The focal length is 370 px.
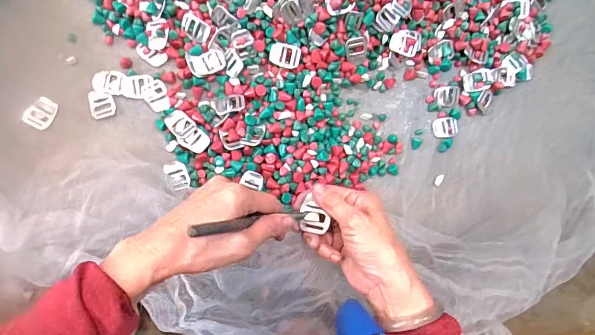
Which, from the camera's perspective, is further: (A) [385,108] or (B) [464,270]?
(A) [385,108]

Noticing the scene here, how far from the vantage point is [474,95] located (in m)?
0.533

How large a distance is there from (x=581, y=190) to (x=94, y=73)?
0.708 metres

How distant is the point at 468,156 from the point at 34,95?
23.25 inches

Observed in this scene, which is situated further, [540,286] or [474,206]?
[474,206]

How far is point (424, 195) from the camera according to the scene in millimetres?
532

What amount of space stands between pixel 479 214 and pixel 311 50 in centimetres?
32.5

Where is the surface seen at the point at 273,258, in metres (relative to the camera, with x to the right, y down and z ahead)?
(-0.023, 0.089, 0.364)

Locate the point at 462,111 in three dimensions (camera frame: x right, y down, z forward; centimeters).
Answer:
(24.3, -8.2, 54.5)

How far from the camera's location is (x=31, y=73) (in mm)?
471

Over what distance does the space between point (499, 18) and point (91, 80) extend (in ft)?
1.873

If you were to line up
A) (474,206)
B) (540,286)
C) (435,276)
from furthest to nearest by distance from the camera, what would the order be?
(474,206) → (540,286) → (435,276)

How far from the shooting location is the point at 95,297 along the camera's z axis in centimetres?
24.1

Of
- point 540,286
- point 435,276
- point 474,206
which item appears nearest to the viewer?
point 435,276

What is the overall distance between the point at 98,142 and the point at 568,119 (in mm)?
652

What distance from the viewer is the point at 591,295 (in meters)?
0.572

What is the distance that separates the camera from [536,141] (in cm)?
53.3

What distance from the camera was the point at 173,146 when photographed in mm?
489

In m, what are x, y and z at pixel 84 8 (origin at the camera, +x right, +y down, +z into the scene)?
(-0.274, -0.205, 0.476)

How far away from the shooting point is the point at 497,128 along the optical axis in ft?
1.748

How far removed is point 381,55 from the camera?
52.3 cm

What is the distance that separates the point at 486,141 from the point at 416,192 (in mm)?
128
